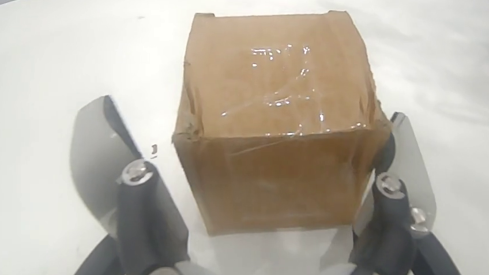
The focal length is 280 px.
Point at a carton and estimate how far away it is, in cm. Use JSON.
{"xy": [274, 118], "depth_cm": 9.6}
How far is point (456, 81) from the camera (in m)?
0.229
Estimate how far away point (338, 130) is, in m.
0.093
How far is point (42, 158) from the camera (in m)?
0.185
